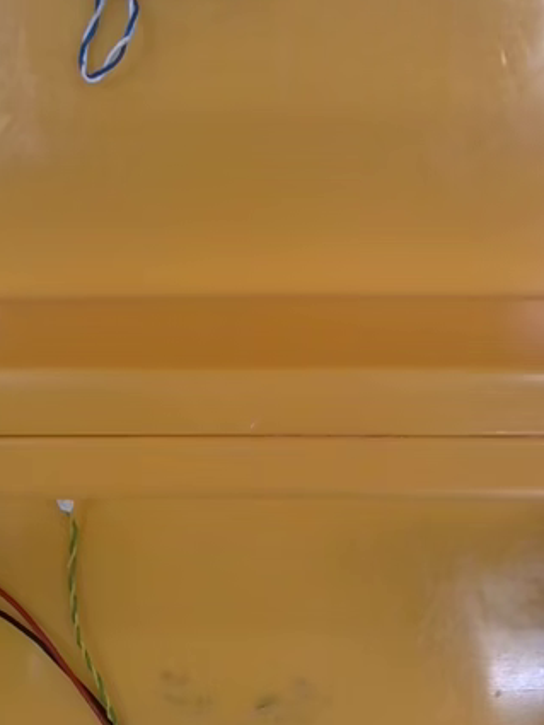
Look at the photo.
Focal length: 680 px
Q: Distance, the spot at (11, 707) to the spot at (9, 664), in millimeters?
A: It's about 20 millimeters.
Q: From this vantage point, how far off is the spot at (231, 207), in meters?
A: Looks like 0.194 meters.
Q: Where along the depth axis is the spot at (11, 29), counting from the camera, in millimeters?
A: It's 180 millimeters away.
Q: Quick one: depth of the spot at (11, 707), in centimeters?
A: 23.3 centimeters.
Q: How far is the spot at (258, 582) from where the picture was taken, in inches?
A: It's 8.9 inches away.
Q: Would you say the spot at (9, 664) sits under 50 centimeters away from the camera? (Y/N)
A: Y
